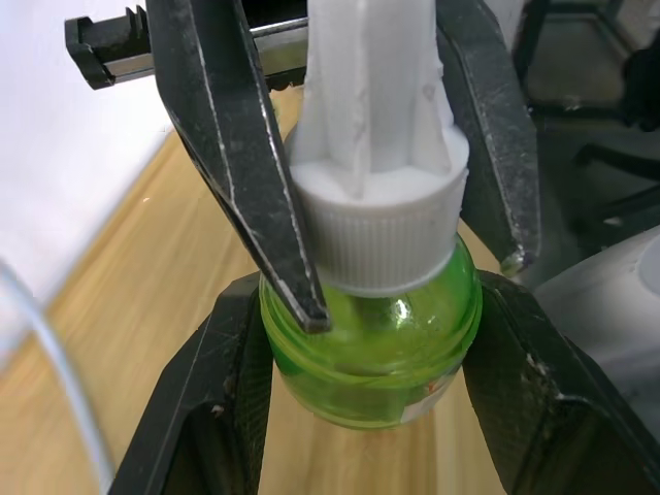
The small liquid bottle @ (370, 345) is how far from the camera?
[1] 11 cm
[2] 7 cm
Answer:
2
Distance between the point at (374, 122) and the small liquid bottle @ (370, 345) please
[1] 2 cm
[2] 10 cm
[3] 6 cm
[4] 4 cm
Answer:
4
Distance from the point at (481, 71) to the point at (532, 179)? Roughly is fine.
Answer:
2 cm
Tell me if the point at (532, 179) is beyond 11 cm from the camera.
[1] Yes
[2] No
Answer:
2
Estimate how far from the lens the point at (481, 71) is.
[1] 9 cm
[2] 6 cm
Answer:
2
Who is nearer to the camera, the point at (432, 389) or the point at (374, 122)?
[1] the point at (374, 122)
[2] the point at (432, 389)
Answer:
1
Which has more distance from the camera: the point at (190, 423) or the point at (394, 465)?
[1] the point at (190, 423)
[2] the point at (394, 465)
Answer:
2
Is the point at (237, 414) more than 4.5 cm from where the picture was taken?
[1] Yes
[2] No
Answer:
1
